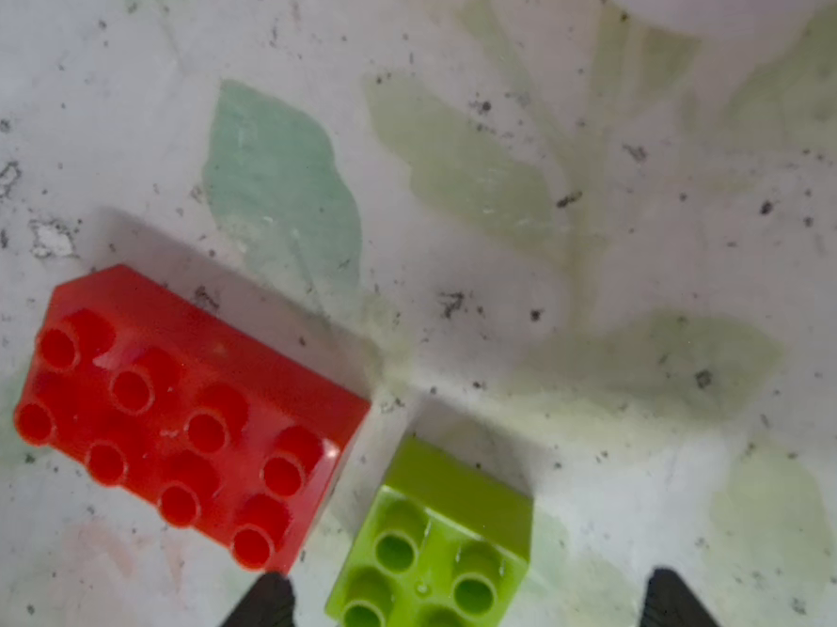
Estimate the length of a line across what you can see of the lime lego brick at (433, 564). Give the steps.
Physical span ≈ 3.1 cm
Edges: (362, 527), (509, 604)
Apparent span = √((509 - 362)² + (604 - 527)²) = 166 px
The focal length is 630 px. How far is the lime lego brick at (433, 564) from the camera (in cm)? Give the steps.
Distance from the camera = focal length · physical span / apparent span = 630 · 3.1 / 166 = 11.8 cm
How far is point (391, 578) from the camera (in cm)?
12.0
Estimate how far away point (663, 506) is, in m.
0.133
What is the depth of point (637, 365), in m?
0.128
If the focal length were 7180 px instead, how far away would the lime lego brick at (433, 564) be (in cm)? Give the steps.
Distance from the camera = focal length · physical span / apparent span = 7180 · 3.1 / 166 = 134.1 cm
